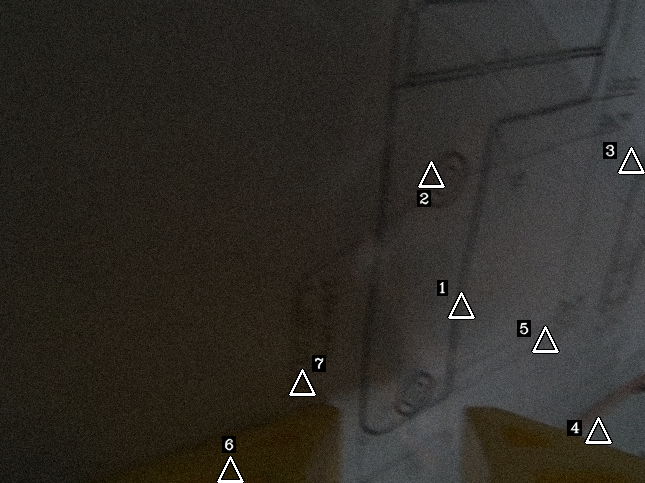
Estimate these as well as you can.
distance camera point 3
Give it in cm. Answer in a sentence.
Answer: From the lens, point 3 is about 12.0cm away.
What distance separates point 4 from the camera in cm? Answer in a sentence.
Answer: From where the picture was taken, point 4 is about 18.0cm away.
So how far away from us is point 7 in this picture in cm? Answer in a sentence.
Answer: The camera is separated from point 7 by 8.9cm.
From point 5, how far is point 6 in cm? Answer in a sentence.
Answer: The distance of point 5 from point 6 is about 7.8cm.
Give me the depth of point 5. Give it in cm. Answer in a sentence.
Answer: The camera sees point 5 at a depth of 12.7cm.
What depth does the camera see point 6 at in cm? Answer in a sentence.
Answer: The z-distance from the camera to point 6 is 7.4cm.
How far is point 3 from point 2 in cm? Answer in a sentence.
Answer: A straight line from point 3 to point 2 would be 5.8cm long.
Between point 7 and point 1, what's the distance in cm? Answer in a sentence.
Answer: Between point 7 and point 1, the distance is 3.2cm.
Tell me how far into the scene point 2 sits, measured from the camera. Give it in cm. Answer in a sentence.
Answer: Point 2 has a depth from the camera of 8.8cm.
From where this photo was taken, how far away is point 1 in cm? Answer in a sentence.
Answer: From the viewpoint of this photo, point 1 is 10.5cm away.
